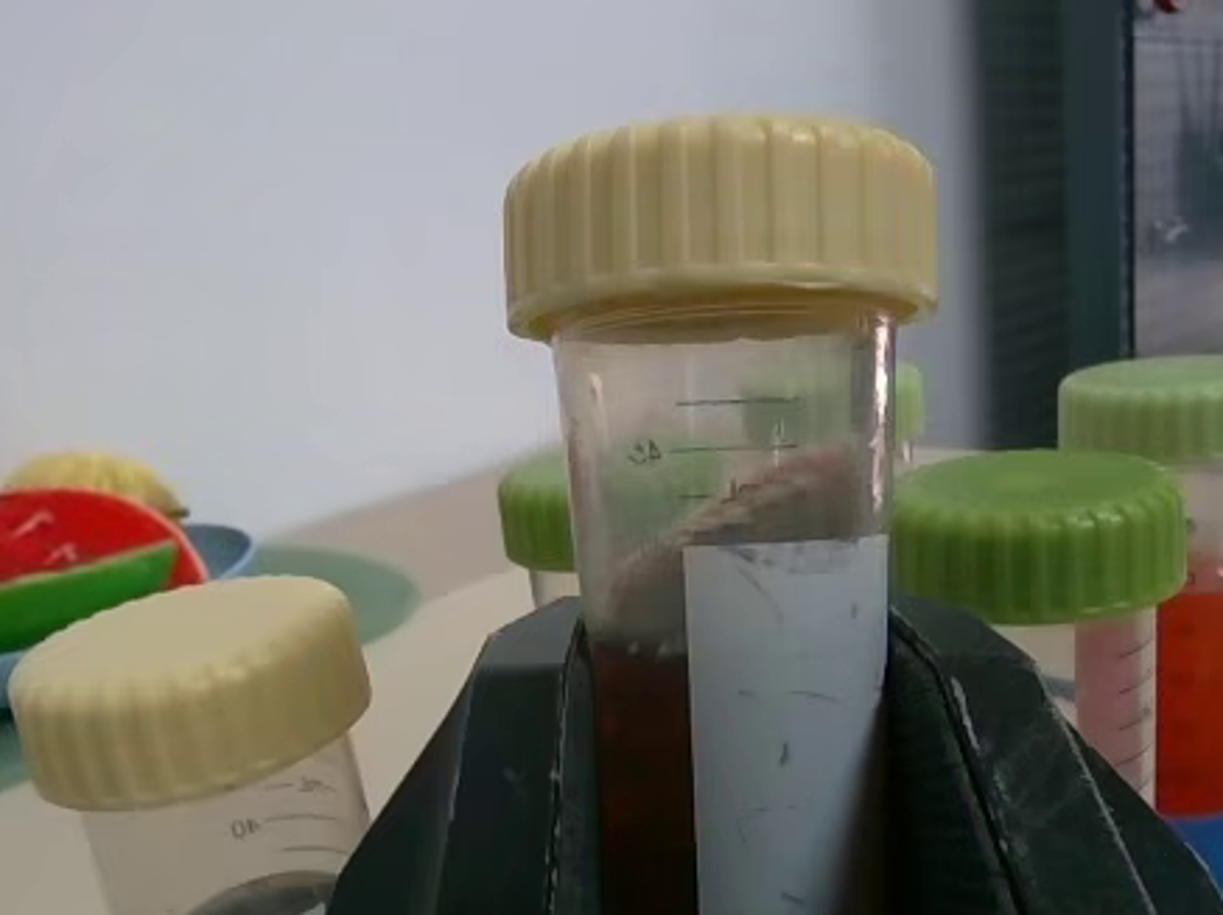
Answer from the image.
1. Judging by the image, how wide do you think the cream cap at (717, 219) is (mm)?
It's about 13 millimeters across.
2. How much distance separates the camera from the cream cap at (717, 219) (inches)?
The cream cap at (717, 219) sits about 2.9 inches away.
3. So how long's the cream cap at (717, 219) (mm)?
around 31 millimeters
